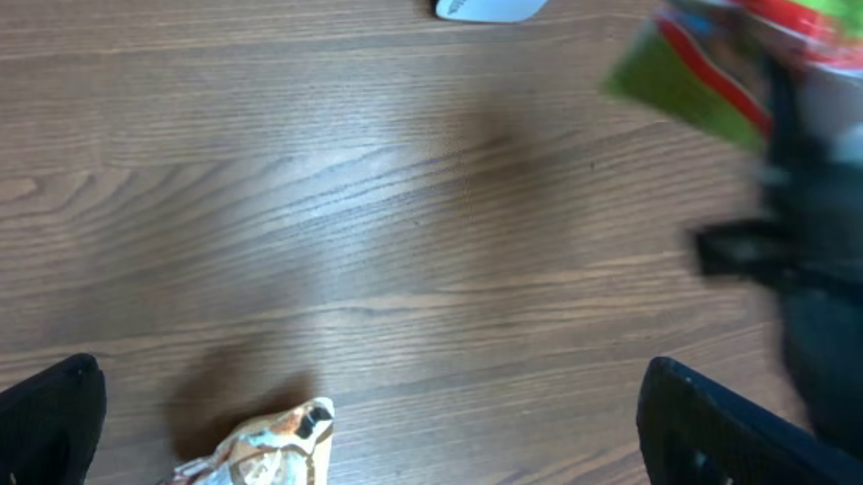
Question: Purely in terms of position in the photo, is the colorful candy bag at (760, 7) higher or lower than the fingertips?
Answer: Higher

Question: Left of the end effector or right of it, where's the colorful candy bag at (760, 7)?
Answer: Right

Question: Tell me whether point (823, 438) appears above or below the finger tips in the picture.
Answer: Below

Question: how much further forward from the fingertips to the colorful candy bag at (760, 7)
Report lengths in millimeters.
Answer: 143 mm

